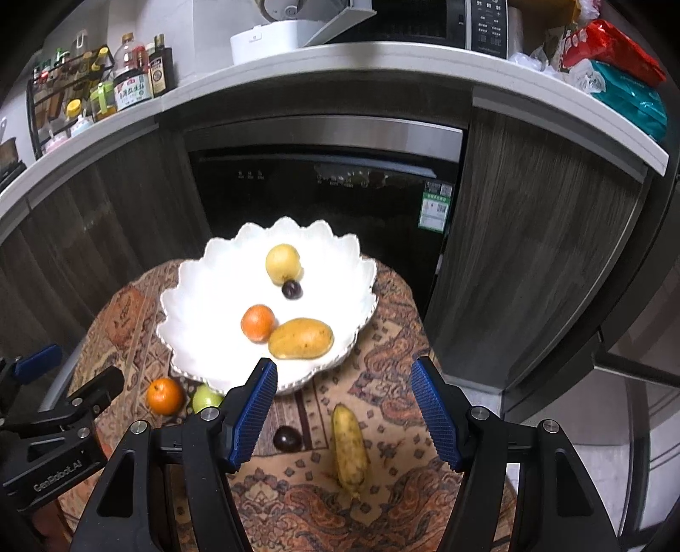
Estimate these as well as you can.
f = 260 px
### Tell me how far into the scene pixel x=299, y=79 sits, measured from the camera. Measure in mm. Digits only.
306

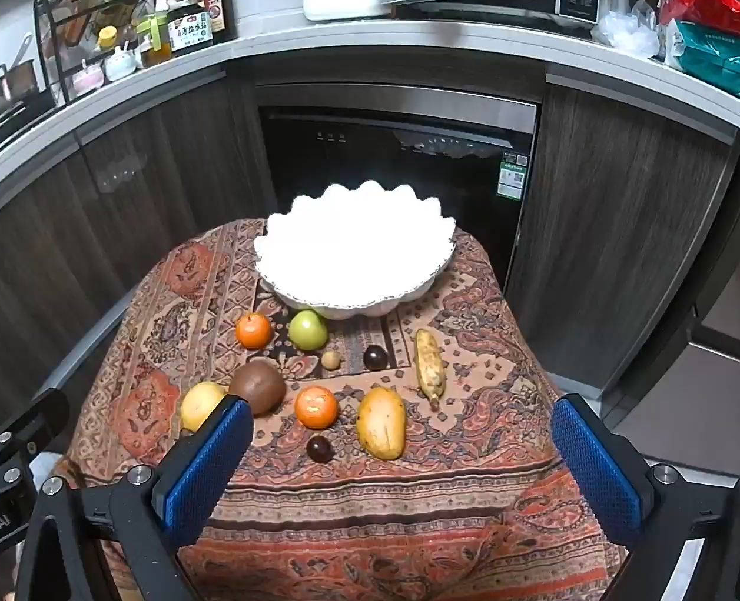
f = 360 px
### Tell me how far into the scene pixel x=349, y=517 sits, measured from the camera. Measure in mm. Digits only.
296

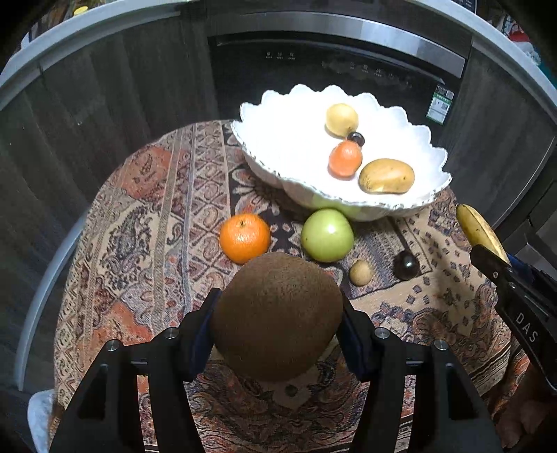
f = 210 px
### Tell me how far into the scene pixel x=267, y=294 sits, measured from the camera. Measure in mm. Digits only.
80

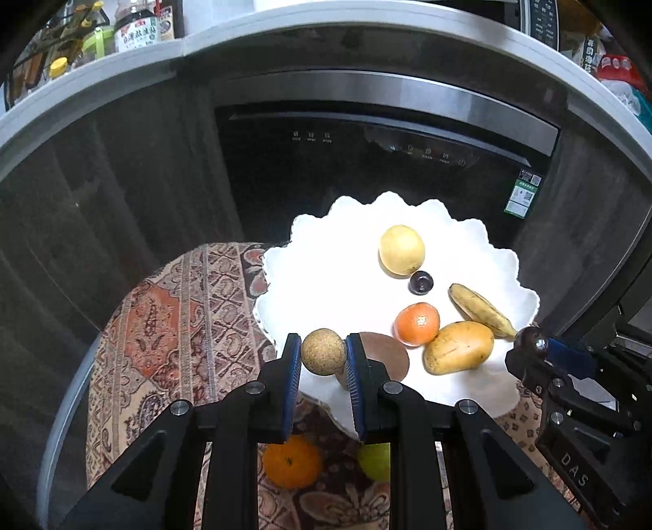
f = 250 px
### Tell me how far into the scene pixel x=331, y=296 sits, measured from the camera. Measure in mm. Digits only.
271

